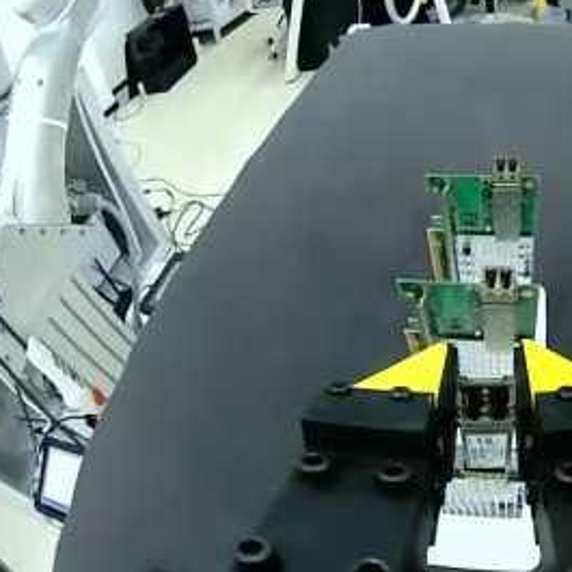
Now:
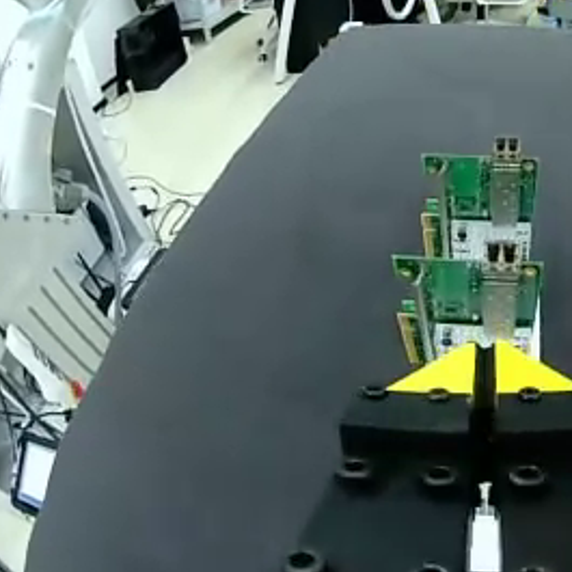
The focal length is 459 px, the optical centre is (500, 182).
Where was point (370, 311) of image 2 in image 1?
[376, 319]
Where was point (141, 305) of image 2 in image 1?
[157, 318]
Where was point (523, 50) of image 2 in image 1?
[529, 51]
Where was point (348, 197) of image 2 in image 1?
[357, 204]
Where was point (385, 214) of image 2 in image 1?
[394, 221]
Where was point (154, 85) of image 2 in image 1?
[165, 87]
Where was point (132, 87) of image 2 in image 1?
[143, 90]
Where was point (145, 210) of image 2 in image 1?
[160, 212]
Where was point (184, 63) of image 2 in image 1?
[194, 65]
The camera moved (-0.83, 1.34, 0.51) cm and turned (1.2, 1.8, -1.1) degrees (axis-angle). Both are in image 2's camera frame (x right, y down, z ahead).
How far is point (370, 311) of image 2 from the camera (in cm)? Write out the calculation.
Match in image 1: (376, 319)
Lens distortion: too large to triangulate
Depth by eye: about 33.9 cm
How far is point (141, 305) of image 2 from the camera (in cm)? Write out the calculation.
Match in image 1: (157, 318)
Lens distortion: too large to triangulate
Depth by eye: about 32.0 cm
